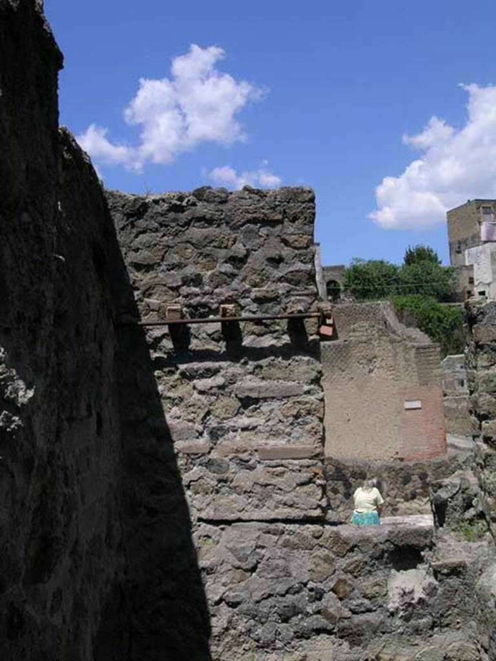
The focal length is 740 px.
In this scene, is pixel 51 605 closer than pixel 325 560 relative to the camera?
Yes

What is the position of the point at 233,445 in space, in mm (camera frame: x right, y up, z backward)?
(-86, -676, -4367)

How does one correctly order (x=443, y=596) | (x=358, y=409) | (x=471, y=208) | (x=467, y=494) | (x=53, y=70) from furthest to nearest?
(x=471, y=208), (x=358, y=409), (x=467, y=494), (x=443, y=596), (x=53, y=70)

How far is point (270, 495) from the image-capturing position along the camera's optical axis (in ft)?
14.2

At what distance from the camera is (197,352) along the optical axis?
4.44 meters

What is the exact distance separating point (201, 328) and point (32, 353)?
217 centimetres

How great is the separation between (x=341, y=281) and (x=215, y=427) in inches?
1761

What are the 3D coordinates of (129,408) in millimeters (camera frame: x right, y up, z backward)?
(-708, -469, -4422)

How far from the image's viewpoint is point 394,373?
16156 mm

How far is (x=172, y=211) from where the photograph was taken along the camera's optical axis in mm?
4535

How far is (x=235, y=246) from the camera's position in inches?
177

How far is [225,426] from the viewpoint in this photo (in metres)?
4.39

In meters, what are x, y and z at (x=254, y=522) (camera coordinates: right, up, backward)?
(0.04, -1.12, -4.32)

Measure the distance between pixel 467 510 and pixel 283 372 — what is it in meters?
1.77

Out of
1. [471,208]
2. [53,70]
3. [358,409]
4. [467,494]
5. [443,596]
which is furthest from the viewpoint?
[471,208]

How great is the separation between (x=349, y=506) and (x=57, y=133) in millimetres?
9253

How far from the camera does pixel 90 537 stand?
3.56 metres

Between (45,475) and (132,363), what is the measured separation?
5.76 feet

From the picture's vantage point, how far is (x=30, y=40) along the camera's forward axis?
8.09 feet

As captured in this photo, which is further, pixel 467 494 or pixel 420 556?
pixel 467 494

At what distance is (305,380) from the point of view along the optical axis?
4391mm

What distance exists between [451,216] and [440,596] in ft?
189

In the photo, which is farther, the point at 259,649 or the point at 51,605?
the point at 259,649
